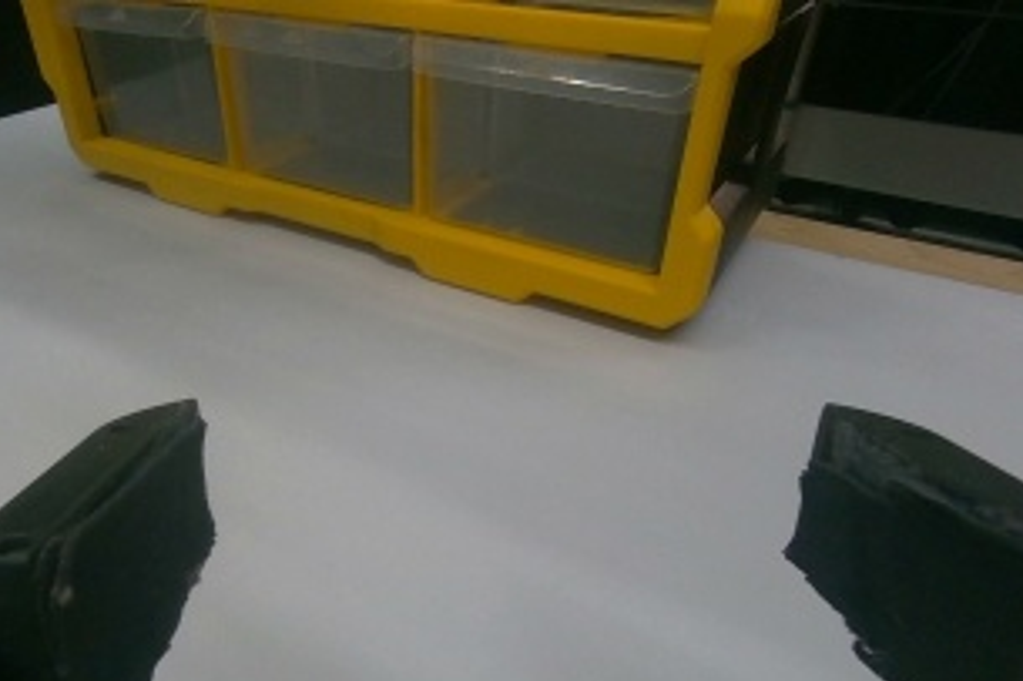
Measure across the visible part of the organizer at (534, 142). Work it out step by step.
Actual size ~ 39.2 cm
Edges: (88, 164), (776, 164)
Size in the image = 776 - 88 = 688 px
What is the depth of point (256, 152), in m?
0.39
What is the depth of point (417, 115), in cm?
31.8
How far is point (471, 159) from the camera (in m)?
0.32
